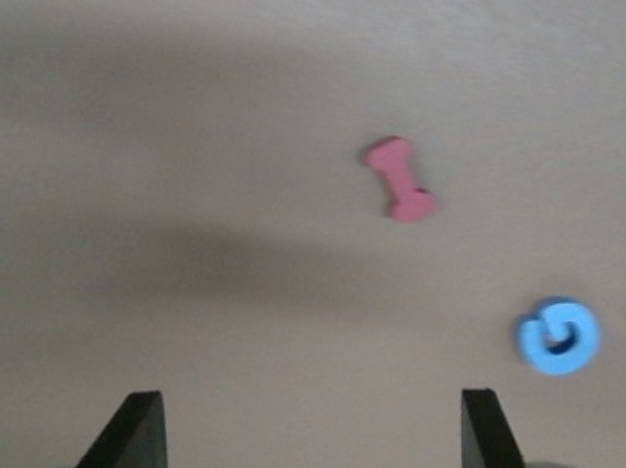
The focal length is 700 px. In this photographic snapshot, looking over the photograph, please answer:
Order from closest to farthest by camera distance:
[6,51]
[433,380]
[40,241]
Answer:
[6,51] → [40,241] → [433,380]

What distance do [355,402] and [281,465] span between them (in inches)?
1.64

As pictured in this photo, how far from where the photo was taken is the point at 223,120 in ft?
0.860

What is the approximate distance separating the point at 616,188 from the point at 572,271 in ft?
0.126

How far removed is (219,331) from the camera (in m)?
0.287

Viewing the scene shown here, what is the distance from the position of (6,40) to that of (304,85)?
0.108 meters

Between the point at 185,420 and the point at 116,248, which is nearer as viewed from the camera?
the point at 116,248

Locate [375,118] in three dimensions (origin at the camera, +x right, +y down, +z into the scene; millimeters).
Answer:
(24, -44, 264)

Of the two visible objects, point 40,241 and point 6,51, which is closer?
point 6,51

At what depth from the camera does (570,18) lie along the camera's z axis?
0.254 meters

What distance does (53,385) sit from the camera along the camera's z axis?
0.956 feet

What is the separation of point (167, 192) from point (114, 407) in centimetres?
9.2

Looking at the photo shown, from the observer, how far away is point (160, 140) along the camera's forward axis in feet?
0.865

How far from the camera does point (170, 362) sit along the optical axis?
0.952 feet

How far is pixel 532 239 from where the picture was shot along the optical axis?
28.0 cm

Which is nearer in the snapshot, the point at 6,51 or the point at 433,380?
the point at 6,51

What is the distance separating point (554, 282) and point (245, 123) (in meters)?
0.141

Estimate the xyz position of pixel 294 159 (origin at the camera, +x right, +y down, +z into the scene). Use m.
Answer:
(-0.007, -0.029, 0.268)

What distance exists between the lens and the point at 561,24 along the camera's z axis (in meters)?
0.255

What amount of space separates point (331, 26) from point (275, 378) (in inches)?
5.63

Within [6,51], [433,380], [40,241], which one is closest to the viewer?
[6,51]

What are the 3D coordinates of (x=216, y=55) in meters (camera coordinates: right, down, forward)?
(-0.036, -0.066, 0.255)

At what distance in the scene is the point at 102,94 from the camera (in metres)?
0.258
